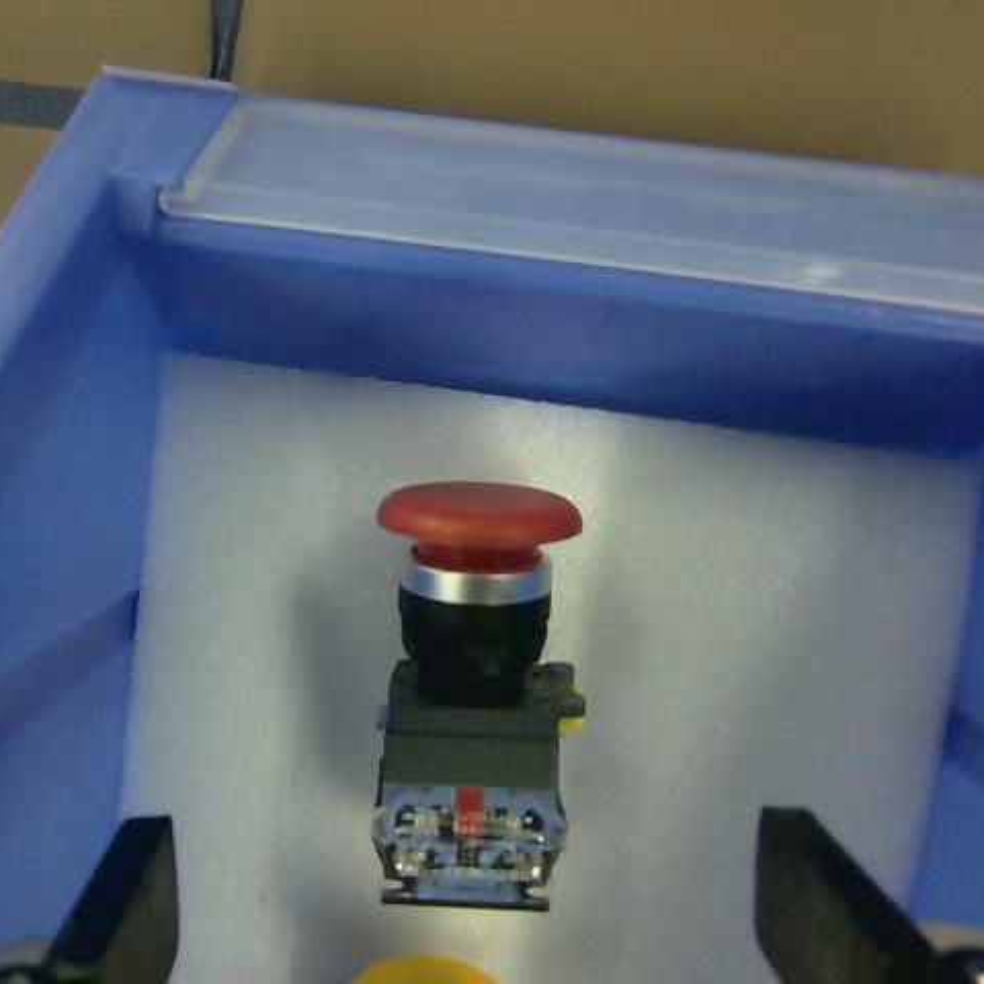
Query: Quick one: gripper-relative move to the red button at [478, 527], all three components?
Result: Right 0.004 m; up 0.051 m; forward 0.015 m.
